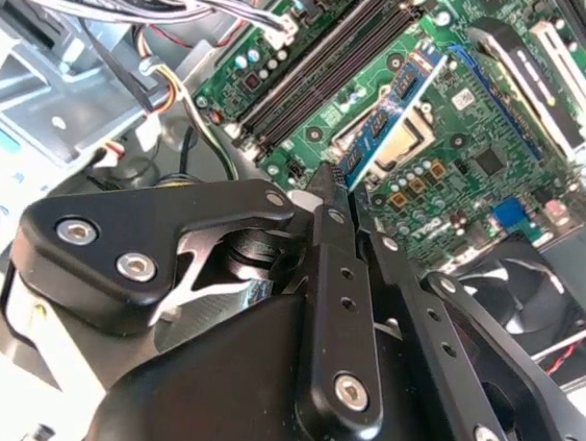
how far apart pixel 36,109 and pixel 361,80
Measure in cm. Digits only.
19.6

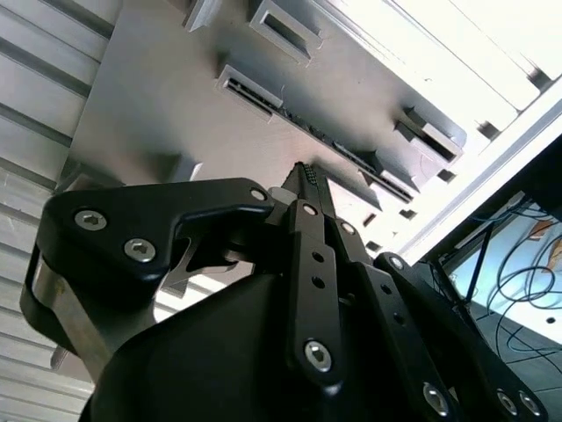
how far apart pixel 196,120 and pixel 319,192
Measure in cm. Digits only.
10.7

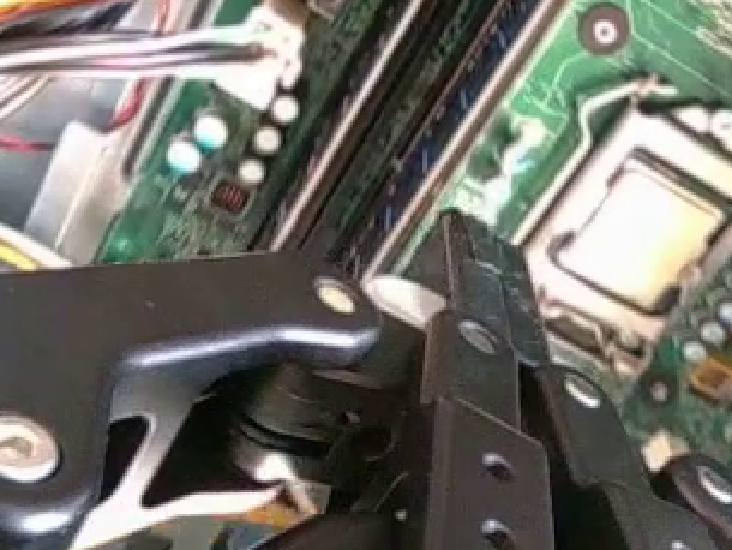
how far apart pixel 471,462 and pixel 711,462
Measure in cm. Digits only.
4.9

